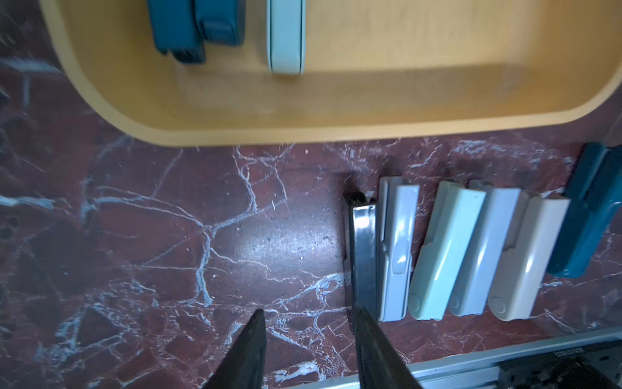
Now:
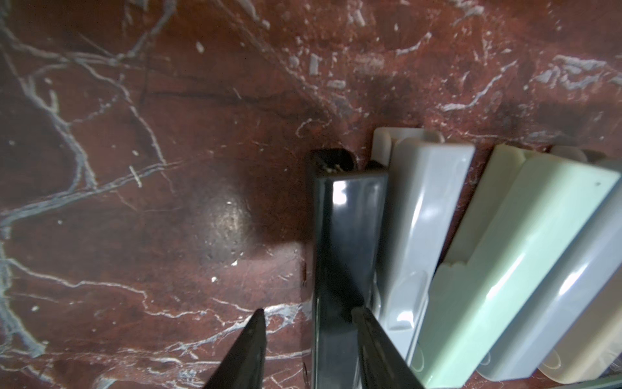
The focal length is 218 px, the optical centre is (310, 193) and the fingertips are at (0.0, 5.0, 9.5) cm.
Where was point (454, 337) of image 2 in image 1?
[430, 284]
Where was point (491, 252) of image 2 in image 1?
[440, 234]
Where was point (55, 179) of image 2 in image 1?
[240, 208]
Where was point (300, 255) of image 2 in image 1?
[343, 244]
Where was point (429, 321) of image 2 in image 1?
[418, 278]
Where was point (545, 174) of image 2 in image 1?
[454, 194]
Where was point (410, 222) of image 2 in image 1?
[396, 220]
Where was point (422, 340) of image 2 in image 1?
[416, 290]
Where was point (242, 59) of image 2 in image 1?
[322, 154]
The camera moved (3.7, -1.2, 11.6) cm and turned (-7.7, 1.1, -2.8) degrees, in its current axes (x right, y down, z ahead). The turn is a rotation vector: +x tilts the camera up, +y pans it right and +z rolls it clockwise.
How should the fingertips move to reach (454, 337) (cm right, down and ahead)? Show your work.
Same point in image 1: (430, 284)
Lens distortion: small
Without the rotation = (430, 284) rotated by (7.7, -1.1, 2.8) degrees = (416, 256)
Disparity in y = 256 - 337 = -81 px
Pixels from centre = 256 - 193 = 63 px
Depth = (focal length * move down - pixels from centre * move ahead) / disparity = (218 * (-1.2) - 63 * 11.6) / (-81) = (-261.6 - 730.8) / (-81) = -992.4 / (-81) = 12.3 cm
Right of the camera ≈ 8.2 cm
Down from the camera ≈ 7.6 cm
Offset = (right, down, depth) - fingertips = (8.2, 7.6, 12.3) - (0.0, 5.0, 9.5) = (8.2, 2.6, 2.8) cm
Would the fingertips close on that exact spot? no
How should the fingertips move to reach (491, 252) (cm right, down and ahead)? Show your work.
Same point in image 1: (440, 234)
Lens distortion: small
Without the rotation = (440, 234) rotated by (7.7, -1.1, 2.8) degrees = (431, 210)
Disparity in x = 431 - 491 = -60 px
Pixels from centre = 431 - 310 = 121 px
Depth = (focal length * move right - pixels from centre * move ahead) / disparity = (218 * 3.7 - 121 * 11.6) / (-60) = (806.6 - 1403.6) / (-60) = -597 / (-60) = 9.9 cm
Right of the camera ≈ 8.2 cm
Down from the camera ≈ 2.5 cm
Offset = (right, down, depth) - fingertips = (8.2, 2.5, 9.9) - (0.0, 5.0, 9.5) = (8.2, -2.5, 0.4) cm
Would the fingertips close on that exact spot? no
